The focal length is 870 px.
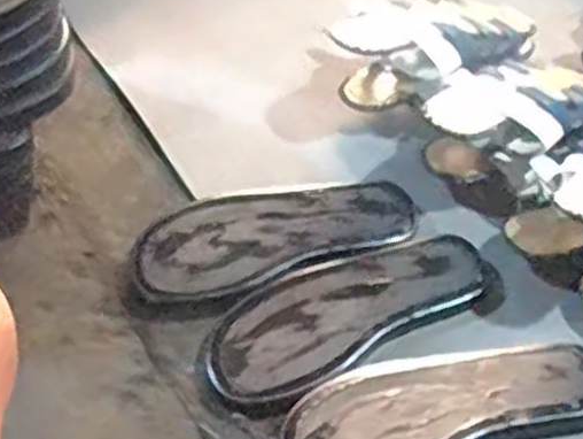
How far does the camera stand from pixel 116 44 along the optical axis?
0.88 meters

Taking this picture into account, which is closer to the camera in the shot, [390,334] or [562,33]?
[390,334]

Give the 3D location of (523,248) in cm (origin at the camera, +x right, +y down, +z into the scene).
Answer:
(20.4, 2.6, 77.3)

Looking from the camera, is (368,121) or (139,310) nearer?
(139,310)

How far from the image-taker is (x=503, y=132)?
32.22 inches

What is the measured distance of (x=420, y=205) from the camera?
2.729 ft

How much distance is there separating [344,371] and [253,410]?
0.258 ft

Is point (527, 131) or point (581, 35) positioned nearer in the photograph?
point (527, 131)

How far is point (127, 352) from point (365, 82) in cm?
37.6

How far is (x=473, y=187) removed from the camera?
82.5 centimetres

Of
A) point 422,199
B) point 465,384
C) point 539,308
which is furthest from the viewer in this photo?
point 422,199

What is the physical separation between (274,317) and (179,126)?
0.24 meters

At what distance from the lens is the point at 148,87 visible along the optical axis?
2.864 ft

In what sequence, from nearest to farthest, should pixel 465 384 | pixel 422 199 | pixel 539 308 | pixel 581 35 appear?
pixel 465 384 < pixel 539 308 < pixel 422 199 < pixel 581 35

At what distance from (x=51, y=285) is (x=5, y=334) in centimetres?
32.0

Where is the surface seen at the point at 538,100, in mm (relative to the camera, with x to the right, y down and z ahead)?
(229, -110, 819)

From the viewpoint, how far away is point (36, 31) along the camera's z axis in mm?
650

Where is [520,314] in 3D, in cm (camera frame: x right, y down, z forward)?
(19.5, 8.1, 74.9)

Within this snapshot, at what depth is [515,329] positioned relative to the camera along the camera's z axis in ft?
2.42

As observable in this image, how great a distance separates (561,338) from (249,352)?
26.1 centimetres

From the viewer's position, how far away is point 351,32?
0.81 meters

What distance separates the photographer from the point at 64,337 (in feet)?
2.22

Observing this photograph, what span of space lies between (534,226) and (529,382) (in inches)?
6.28
